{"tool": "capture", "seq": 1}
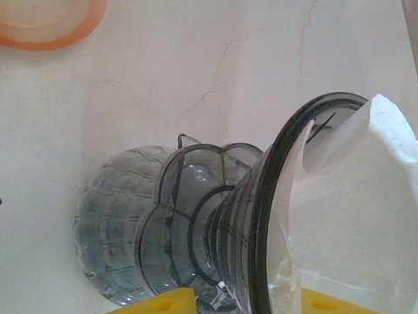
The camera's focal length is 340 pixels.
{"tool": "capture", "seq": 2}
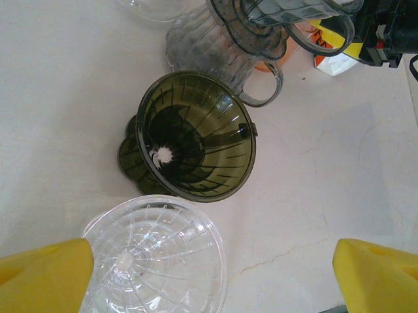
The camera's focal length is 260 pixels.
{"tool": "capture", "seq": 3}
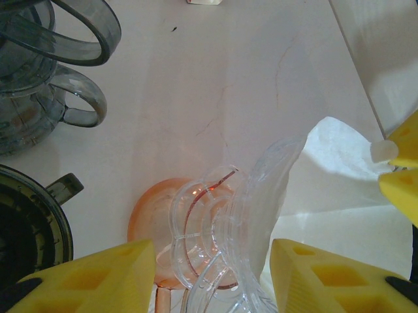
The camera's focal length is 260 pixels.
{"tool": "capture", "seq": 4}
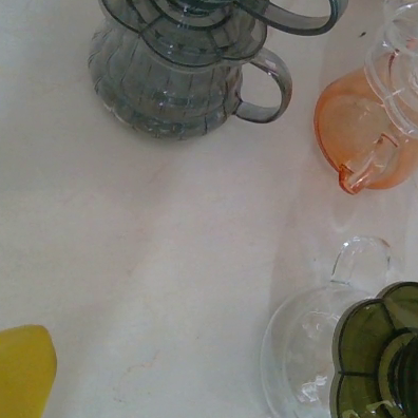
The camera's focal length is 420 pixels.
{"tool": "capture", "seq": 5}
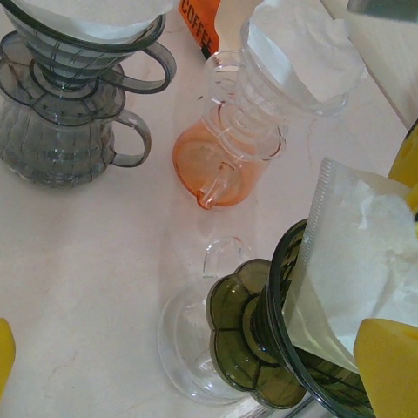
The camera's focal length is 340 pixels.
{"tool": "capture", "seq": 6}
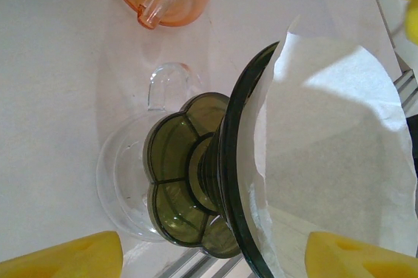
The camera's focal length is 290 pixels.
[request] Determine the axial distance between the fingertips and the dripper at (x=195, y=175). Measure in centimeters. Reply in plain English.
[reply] Estimated 6.8 cm.
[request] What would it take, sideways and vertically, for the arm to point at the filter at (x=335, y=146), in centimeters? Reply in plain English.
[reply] Go 6.3 cm to the right and 0.3 cm up.
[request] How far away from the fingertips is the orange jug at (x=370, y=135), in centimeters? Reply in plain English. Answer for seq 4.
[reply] approx 23.6 cm
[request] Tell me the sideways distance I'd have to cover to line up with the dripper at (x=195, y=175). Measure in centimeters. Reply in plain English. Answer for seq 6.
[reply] My estimate is 1.0 cm to the left.
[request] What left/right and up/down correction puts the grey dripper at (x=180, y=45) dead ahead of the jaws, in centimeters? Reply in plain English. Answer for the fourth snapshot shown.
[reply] Move 4.1 cm to the left and 4.7 cm up to align with the grey dripper at (x=180, y=45).
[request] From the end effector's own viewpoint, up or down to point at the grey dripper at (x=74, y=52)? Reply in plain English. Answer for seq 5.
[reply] The answer is up.
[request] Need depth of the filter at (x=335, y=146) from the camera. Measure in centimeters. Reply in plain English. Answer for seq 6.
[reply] It's 14.9 cm away.
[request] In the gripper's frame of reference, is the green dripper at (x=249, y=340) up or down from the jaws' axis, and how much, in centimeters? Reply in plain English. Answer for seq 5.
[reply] The green dripper at (x=249, y=340) is 10.2 cm down.
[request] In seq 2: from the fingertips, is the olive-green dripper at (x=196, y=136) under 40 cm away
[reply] yes
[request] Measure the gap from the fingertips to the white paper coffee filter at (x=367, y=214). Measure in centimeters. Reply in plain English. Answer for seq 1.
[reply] Approximately 7.6 cm.
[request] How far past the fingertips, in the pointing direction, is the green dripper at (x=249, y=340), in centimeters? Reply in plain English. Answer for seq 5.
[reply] I'd say 9.4 cm.
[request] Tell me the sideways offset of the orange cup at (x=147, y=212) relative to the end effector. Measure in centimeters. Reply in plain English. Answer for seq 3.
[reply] Roughly 6.1 cm to the left for the orange cup at (x=147, y=212).
